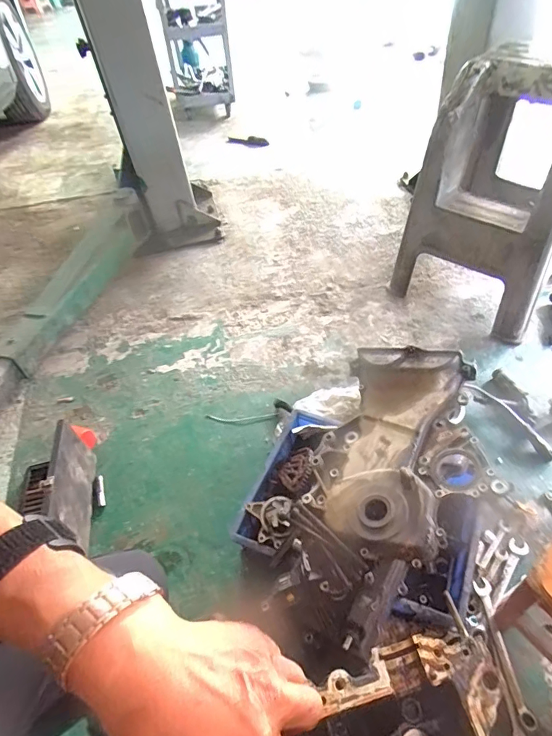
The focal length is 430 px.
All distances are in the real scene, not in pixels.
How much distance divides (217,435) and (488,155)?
1.192 m

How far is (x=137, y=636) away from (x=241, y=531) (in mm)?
617

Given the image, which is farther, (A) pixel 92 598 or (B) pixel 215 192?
(B) pixel 215 192

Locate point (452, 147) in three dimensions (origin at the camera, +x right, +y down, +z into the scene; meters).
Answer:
(0.448, -0.553, 1.091)

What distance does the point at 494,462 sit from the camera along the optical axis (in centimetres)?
96.8

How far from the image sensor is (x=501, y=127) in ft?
4.202

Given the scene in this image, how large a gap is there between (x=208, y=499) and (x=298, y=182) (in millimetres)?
1538

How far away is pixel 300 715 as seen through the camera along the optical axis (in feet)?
0.808

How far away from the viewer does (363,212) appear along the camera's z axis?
1735 mm

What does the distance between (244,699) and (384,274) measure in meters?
1.392

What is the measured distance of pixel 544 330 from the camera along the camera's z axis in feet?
3.890

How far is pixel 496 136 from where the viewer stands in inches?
51.12

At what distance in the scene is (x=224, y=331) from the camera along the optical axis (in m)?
1.348

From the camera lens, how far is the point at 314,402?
108.6 centimetres

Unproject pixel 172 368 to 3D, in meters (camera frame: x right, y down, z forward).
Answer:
(-0.291, 0.003, 1.262)

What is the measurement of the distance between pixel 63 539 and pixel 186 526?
0.712m

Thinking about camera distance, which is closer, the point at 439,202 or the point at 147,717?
the point at 147,717

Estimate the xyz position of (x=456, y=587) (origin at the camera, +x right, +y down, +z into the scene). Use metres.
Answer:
(0.337, 0.408, 0.769)

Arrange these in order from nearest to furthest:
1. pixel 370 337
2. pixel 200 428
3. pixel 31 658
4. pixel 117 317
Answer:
1. pixel 31 658
2. pixel 200 428
3. pixel 370 337
4. pixel 117 317

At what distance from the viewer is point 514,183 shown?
1.407m

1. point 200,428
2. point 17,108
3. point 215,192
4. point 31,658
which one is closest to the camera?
point 31,658

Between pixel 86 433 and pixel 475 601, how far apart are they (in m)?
0.942

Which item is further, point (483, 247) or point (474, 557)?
point (483, 247)
